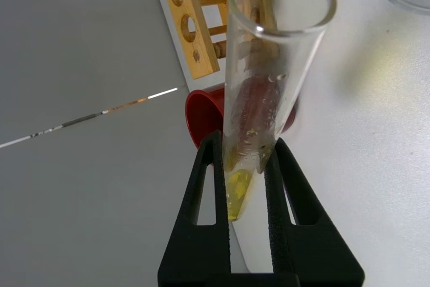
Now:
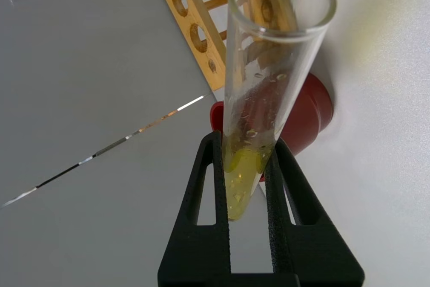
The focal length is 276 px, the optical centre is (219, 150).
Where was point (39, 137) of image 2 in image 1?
[2, 99]
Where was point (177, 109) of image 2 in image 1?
[148, 97]
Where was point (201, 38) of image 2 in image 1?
[190, 29]
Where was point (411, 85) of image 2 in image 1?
[358, 101]
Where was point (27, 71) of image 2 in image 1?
[0, 28]
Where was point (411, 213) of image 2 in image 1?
[346, 212]
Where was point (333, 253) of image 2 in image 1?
on the gripper
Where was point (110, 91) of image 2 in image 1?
[86, 66]
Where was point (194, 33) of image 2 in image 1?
[184, 23]
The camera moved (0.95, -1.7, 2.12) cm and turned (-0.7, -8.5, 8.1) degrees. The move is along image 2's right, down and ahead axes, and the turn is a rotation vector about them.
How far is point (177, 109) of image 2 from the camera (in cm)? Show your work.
In image 1: (148, 97)
Lens distortion: small
Without the rotation = (148, 97) rotated by (0.7, 8.5, -8.1) degrees = (183, 102)
Shift in y = 102 - 109 = -7 px, too small to triangulate
Depth ≈ 42.9 cm
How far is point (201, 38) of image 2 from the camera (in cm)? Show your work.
In image 1: (190, 29)
Lens distortion: small
Without the rotation = (190, 29) rotated by (0.7, 8.5, -8.1) degrees = (214, 28)
Shift in x = 214 - 201 = 13 px
Pixels from centre = 214 - 219 = -5 px
Depth = (focal length * move right - pixels from centre * move ahead) / shift = (276 * 0.95 - (-5) * 2.12) / 13 = (262.2 - (-10.6)) / 13 = 272.8 / 13 = 21.0 cm
